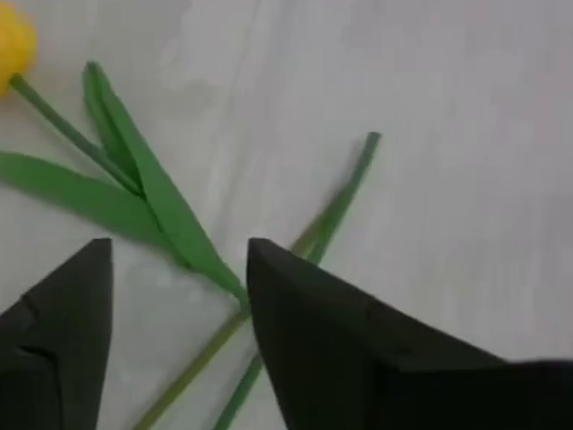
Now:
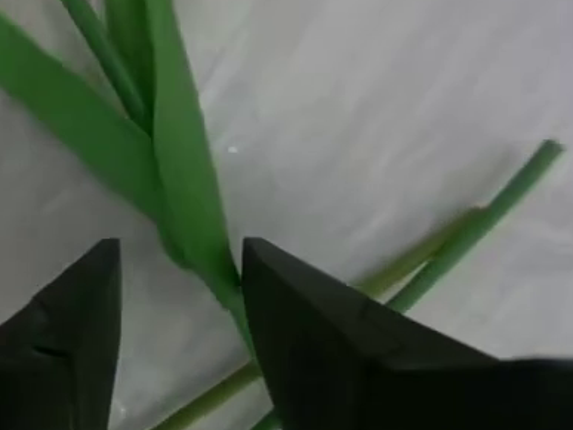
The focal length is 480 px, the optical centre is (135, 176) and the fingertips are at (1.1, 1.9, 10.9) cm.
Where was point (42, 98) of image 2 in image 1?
[72, 198]
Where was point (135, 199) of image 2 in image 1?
[151, 242]
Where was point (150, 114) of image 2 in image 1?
[141, 188]
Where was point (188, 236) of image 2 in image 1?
[189, 253]
